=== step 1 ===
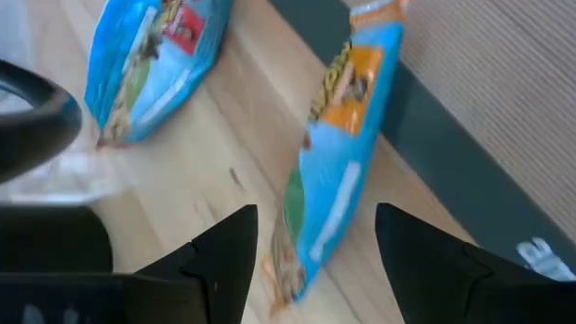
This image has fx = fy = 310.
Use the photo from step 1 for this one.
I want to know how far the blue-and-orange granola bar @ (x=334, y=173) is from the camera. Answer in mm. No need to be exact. 116
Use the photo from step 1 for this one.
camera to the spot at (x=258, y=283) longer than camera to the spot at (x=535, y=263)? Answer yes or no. Yes
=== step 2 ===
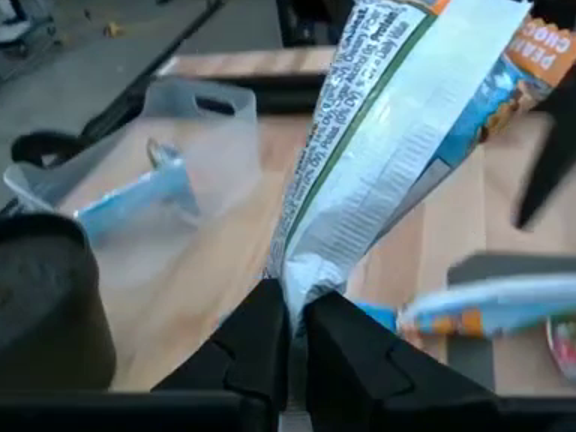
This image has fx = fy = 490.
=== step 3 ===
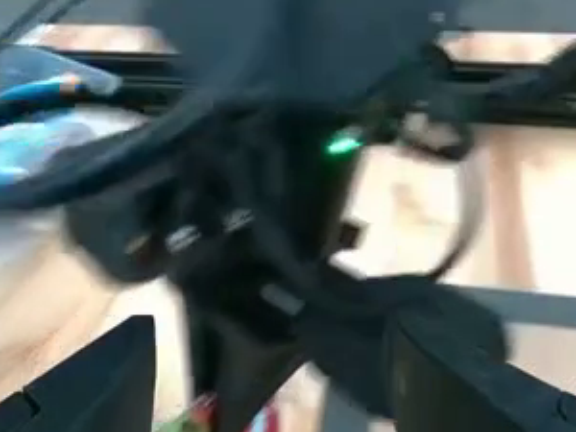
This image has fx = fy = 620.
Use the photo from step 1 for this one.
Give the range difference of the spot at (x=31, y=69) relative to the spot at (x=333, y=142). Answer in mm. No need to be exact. 170
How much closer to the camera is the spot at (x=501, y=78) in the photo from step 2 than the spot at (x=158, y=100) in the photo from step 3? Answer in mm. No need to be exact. 474
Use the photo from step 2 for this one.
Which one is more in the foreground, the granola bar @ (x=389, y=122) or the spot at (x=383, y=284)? granola bar @ (x=389, y=122)
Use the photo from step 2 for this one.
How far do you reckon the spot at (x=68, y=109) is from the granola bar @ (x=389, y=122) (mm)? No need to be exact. 3155
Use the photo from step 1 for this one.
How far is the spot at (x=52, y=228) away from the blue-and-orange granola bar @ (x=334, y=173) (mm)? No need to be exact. 205
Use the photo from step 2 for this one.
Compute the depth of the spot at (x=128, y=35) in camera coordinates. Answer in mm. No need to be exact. 3755
